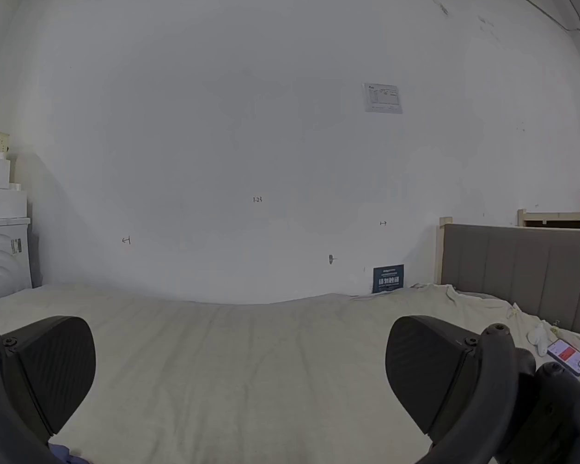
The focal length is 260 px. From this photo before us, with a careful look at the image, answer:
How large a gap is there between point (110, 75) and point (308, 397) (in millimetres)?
1631

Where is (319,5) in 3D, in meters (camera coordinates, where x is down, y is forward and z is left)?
(-1.266, 1.116, -0.239)

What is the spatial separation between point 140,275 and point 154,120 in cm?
76.8

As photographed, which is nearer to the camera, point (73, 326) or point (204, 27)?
point (73, 326)

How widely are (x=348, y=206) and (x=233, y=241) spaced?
0.557 m

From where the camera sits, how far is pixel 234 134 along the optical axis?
1122 mm

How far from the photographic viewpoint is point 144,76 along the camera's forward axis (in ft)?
3.366

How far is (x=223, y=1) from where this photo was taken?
1.037 metres

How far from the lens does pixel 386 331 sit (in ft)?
2.666

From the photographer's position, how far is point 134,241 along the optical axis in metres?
1.101

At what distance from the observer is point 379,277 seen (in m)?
1.273

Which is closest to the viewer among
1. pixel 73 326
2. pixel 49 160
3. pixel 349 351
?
pixel 73 326

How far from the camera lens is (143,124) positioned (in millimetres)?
1055

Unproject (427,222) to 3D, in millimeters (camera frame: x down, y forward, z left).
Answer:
(-24, 1290, -729)

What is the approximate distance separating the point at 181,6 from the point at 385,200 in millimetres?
1554

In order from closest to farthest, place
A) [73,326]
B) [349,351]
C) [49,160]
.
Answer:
[73,326] < [349,351] < [49,160]

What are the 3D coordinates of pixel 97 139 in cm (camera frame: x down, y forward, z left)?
(-45.1, 102.4, 97.4)

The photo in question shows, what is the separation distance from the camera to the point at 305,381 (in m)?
0.573

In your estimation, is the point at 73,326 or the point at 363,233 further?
the point at 363,233

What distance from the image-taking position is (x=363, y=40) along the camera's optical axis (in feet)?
3.829

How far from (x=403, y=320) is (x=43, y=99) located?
6.221 feet

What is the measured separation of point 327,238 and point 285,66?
86.5 cm

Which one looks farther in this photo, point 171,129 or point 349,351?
point 171,129
